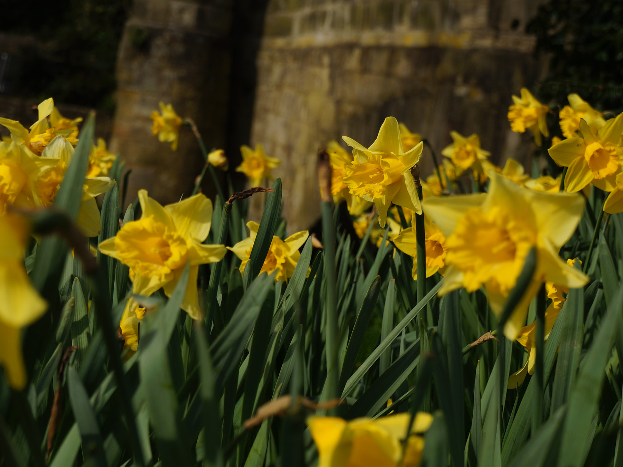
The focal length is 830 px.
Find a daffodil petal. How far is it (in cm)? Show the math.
Location: (192, 216)
Edges: (180, 201), (206, 238)
Span in pixels = sqrt((206 - 180)^2 + (238 - 201)^2) = 45 px
Physical span ≈ 3.3 cm
Distance from the camera = focal length * physical span / span in pixels = 830 * 3.3 / 45 = 60.9 cm
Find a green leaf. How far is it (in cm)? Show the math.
Location: (387, 343)
Edges: (341, 397), (441, 282)
Span in pixels = sqrt((441 - 341)^2 + (397 - 282)^2) = 152 px
Physical span ≈ 12.0 cm
Distance from the camera = focal length * physical span / span in pixels = 830 * 12.0 / 152 = 65.5 cm
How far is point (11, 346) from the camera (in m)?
0.391
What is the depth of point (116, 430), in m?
0.532
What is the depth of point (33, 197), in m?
0.653
